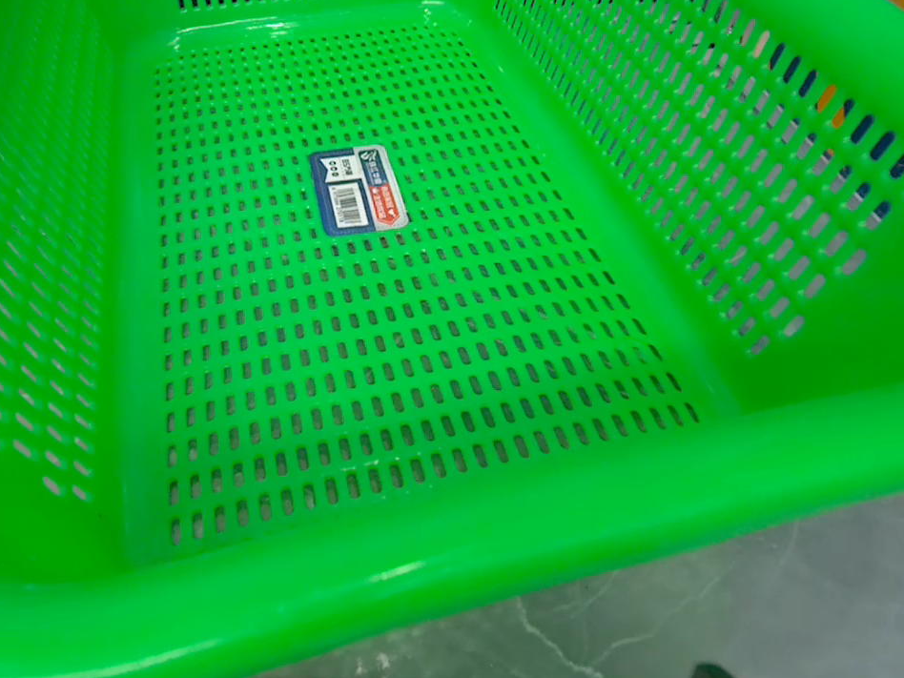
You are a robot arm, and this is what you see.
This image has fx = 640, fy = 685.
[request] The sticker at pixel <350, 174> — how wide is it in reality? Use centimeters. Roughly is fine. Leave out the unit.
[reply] 4
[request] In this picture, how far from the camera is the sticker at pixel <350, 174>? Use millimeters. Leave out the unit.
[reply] 285
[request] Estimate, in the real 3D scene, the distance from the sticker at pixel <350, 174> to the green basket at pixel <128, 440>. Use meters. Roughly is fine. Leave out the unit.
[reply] 0.14
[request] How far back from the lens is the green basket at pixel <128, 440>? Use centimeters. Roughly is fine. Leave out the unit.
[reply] 20
